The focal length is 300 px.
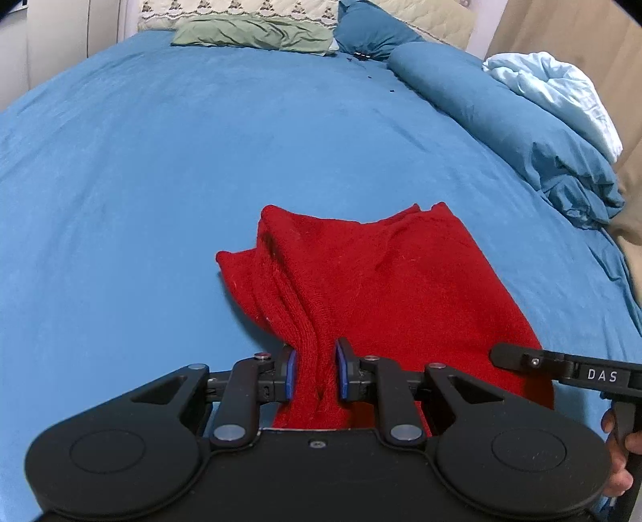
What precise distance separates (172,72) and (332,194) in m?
0.568

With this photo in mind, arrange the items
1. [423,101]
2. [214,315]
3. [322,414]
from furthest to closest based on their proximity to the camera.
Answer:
[423,101] > [214,315] > [322,414]

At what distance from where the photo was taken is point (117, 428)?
0.052 meters

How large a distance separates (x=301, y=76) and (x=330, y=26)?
3.073 feet

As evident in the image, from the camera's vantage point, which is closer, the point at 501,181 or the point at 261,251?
the point at 261,251

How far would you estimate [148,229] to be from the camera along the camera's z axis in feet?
0.700

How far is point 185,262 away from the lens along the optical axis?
0.203 meters

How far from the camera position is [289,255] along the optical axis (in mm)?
168

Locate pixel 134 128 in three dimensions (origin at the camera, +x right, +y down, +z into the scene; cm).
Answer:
(-24.9, -20.4, 31.6)

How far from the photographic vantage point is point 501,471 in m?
0.041

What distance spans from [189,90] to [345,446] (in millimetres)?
595

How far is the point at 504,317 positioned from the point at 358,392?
142 millimetres

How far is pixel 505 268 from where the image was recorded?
1.007 feet

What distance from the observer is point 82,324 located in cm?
14.9

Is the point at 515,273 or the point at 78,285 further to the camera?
the point at 515,273

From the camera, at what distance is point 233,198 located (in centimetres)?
26.1

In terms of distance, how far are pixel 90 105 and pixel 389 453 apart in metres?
0.616

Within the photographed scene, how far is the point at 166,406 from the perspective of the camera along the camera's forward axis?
67 millimetres

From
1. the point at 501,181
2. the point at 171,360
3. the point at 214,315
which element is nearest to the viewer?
the point at 171,360

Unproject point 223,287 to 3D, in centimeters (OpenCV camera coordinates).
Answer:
(-6.3, 0.8, 19.9)

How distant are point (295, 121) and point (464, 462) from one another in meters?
0.467

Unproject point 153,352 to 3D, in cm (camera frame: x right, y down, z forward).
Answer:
(-9.7, 4.6, 15.6)

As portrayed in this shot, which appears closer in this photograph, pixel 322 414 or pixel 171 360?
pixel 322 414
